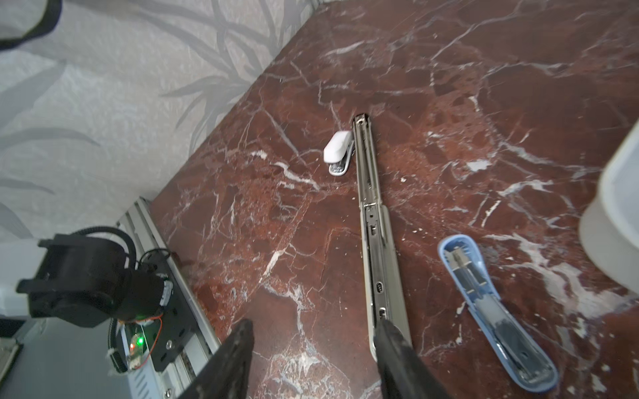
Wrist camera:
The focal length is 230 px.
- If a vertical crop line were drawn between the blue stapler @ [498, 311] and the small white stapler @ [338, 152], which side, right or left, should you keep to retain the small white stapler @ [338, 152]?
- left
- If the camera may only move in a straight line, which of the blue stapler @ [498, 311] or the small white stapler @ [338, 152] is the shorter trip to bump?
- the blue stapler
- First claim: the small white stapler @ [338, 152] is closer to the camera than the blue stapler @ [498, 311]. Second claim: the blue stapler @ [498, 311] is closer to the camera than the small white stapler @ [338, 152]. Which should be accepted, the first claim or the second claim?
- the second claim
- In a mirror-image copy of this picture, where would the blue stapler @ [498, 311] be relative to the long stapler @ [371, 207]: left or right?
- left
